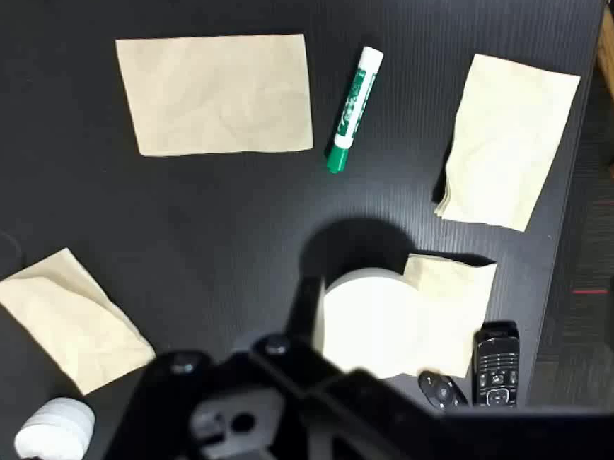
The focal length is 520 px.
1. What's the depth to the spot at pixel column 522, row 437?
8.6 centimeters, roughly.
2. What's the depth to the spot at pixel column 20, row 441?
61.1 centimeters, roughly.
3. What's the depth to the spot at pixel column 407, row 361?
55.4 centimeters, roughly.
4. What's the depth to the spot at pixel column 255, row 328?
60.3 centimeters, roughly.
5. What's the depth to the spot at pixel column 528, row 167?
50.4 centimeters, roughly.
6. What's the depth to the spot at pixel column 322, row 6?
45.2 centimeters, roughly.
